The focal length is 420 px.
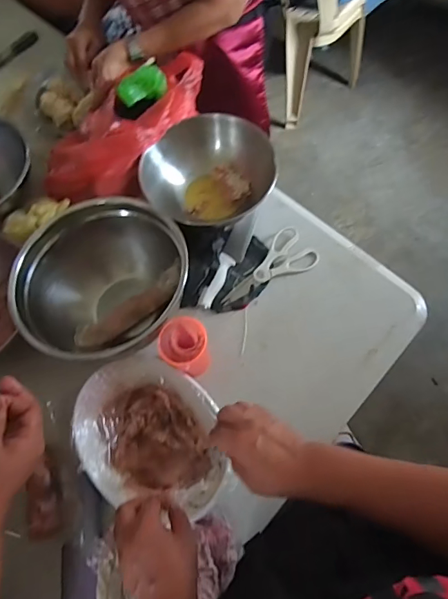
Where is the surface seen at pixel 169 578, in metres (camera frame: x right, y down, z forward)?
(-0.053, 0.278, 0.453)

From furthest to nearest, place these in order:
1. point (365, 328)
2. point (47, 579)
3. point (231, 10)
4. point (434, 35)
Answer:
1. point (434, 35)
2. point (231, 10)
3. point (365, 328)
4. point (47, 579)

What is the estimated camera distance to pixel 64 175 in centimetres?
73.7

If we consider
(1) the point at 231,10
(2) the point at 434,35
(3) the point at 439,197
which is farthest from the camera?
(2) the point at 434,35

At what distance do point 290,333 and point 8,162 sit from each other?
0.628 meters

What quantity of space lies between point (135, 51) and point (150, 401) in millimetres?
679

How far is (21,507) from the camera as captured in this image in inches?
24.12

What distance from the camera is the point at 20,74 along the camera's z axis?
0.996 m

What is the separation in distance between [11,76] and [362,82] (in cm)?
169.2

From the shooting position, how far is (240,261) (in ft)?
2.413

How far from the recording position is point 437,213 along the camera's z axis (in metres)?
1.648

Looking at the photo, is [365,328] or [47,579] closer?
[47,579]

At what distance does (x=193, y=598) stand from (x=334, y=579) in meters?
0.164

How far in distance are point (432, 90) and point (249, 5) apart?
4.940 feet

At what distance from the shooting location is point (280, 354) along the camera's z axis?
2.272 feet

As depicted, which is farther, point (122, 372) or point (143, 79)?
point (143, 79)

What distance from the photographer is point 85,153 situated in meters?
0.716

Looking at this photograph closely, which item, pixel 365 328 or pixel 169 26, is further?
pixel 169 26

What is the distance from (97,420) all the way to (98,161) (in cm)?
43.0

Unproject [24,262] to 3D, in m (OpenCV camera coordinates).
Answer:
(-0.291, -0.057, 0.621)

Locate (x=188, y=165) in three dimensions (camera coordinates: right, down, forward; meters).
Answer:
(-0.071, -0.273, 0.825)

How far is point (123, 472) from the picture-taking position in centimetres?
60.7

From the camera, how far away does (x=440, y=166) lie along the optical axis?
5.436ft
